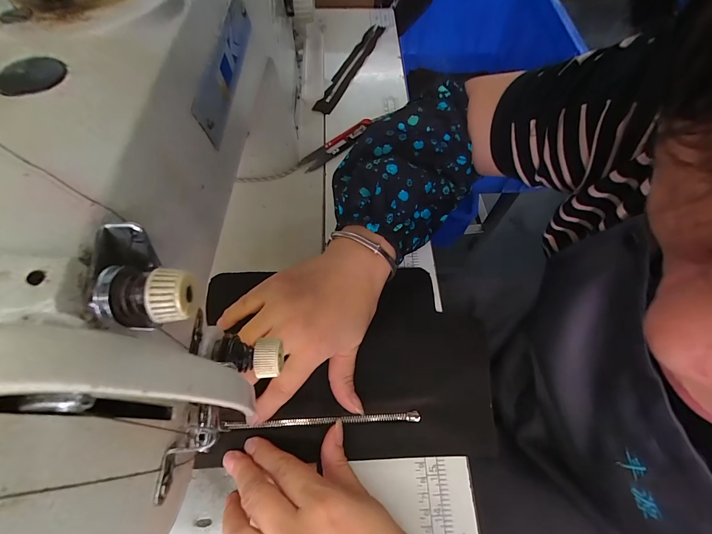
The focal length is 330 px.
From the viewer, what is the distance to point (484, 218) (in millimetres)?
1049

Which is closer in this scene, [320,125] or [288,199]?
[288,199]

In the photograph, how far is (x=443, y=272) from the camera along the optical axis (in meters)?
1.220

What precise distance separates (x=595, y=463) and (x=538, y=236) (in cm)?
109.4

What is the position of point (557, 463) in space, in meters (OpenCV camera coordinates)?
(0.221, 0.216, 0.361)

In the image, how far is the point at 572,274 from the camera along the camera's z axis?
0.922 feet

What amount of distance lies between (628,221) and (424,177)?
0.491 feet

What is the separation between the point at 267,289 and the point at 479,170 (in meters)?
0.253

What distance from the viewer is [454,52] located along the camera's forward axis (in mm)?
925

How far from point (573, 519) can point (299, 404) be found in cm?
31.1

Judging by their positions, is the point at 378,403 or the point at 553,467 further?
the point at 553,467

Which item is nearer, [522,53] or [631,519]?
[631,519]

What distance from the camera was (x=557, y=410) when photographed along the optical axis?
32.7 cm

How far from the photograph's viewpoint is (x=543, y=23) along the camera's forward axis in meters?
1.030

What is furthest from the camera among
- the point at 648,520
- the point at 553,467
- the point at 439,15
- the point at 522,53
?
the point at 522,53

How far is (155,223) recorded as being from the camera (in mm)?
117

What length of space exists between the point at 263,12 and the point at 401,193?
17.5 centimetres

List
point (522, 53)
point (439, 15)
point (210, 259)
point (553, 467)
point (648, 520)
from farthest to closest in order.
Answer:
point (522, 53)
point (439, 15)
point (553, 467)
point (648, 520)
point (210, 259)

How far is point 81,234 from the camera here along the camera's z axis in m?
0.095

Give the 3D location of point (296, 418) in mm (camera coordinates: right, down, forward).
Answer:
(-48, 123, 267)

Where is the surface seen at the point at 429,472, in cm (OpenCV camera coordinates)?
(5.7, 15.9, 25.6)

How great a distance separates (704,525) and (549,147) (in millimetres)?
266

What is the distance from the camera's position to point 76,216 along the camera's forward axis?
95mm
